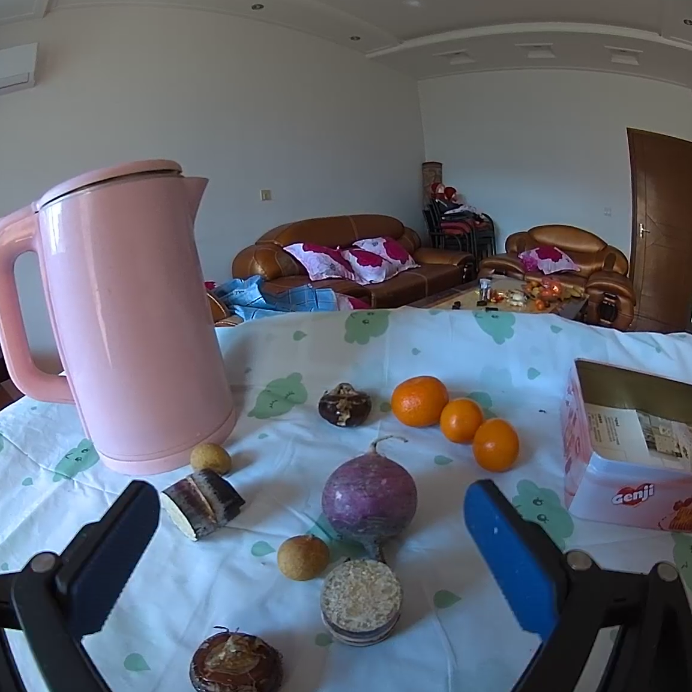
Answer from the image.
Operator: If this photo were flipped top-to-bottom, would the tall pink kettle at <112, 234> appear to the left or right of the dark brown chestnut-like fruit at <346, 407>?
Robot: Left
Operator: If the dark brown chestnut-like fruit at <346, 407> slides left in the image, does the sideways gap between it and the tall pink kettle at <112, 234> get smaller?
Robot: Yes
